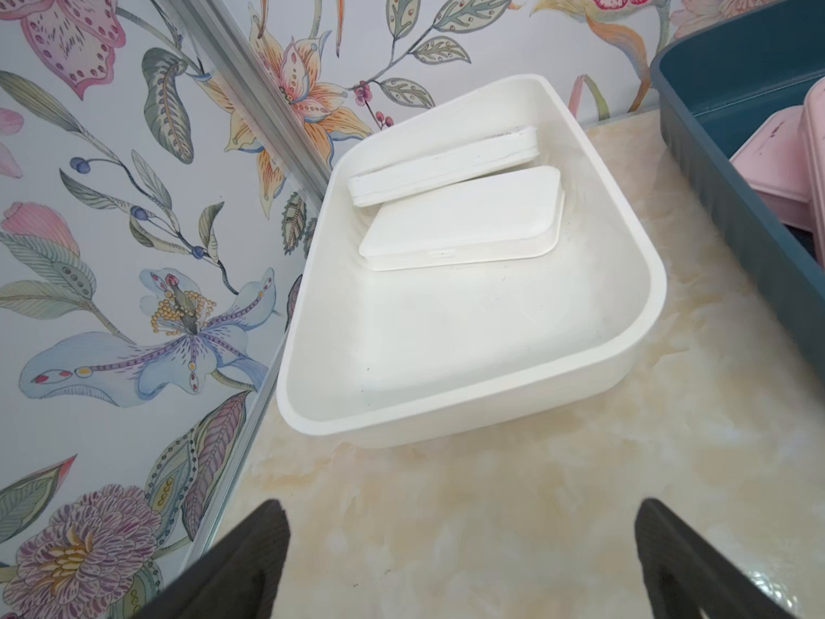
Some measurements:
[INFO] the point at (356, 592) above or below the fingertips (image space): below
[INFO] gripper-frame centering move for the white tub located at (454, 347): 0.6 centimetres to the left, 6.6 centimetres down
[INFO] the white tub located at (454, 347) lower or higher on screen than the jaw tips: higher
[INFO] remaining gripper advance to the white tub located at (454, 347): 18.9 centimetres
